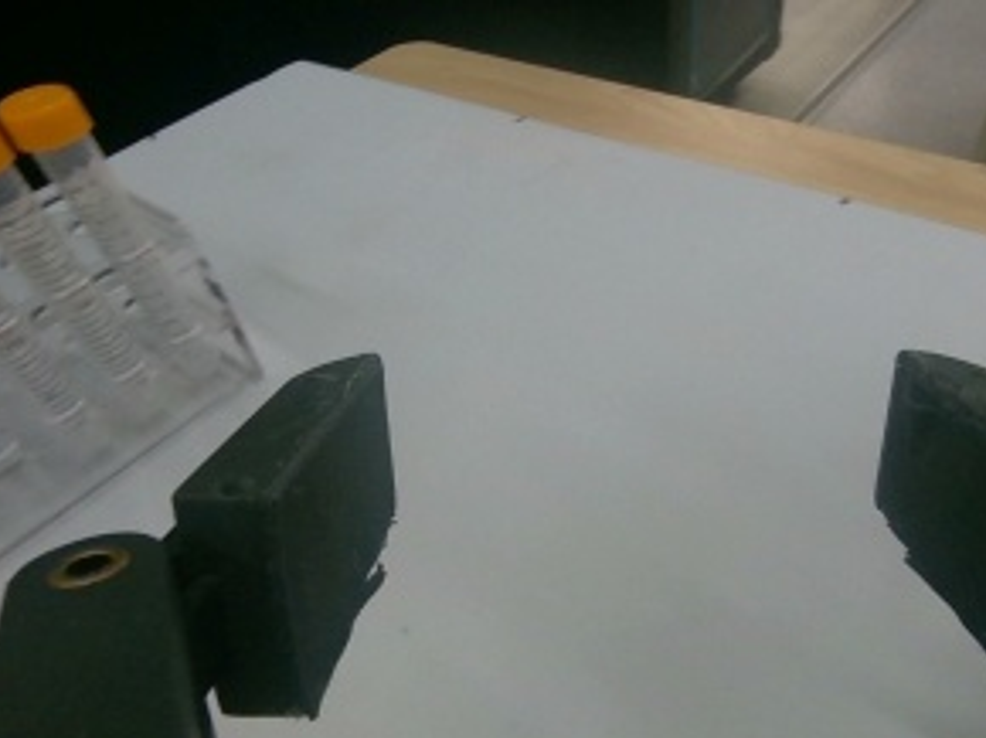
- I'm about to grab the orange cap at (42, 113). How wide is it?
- 2.1 cm
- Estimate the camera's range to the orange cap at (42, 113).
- 21.0 cm
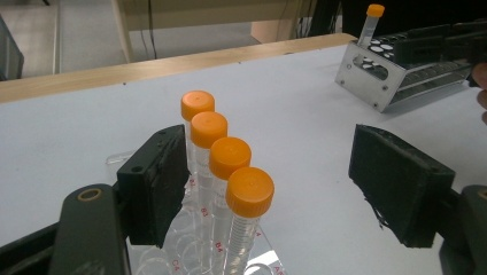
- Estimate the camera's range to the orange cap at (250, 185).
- 10.9 cm
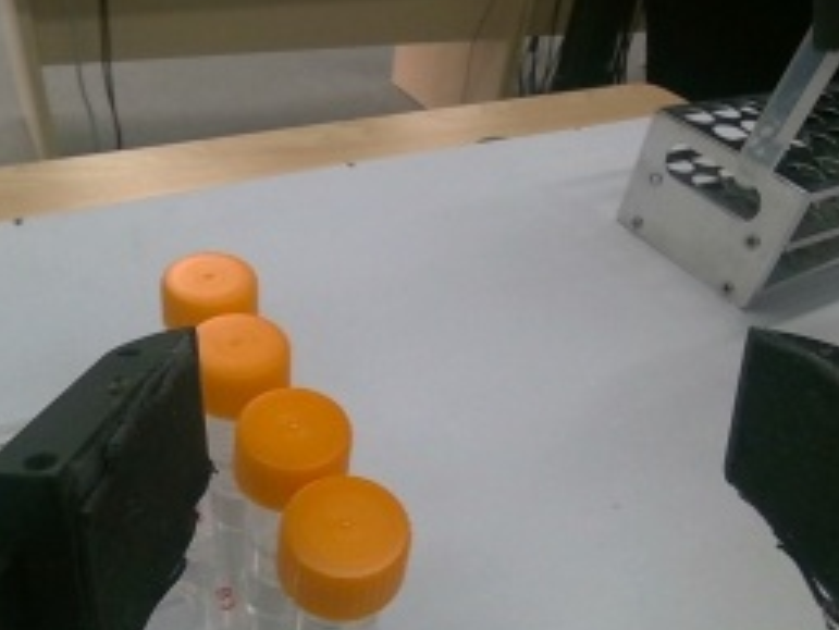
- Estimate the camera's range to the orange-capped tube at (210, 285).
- 15.3 cm
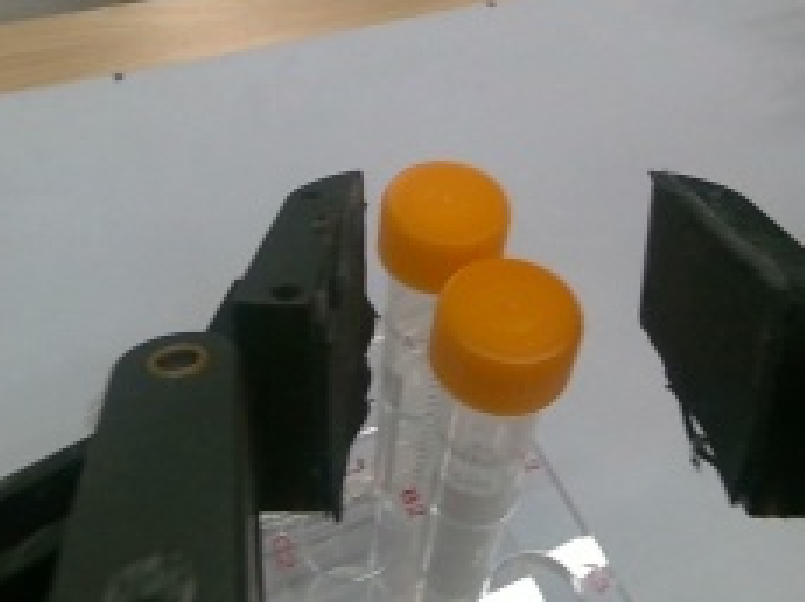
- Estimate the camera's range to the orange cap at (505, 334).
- 10.2 cm
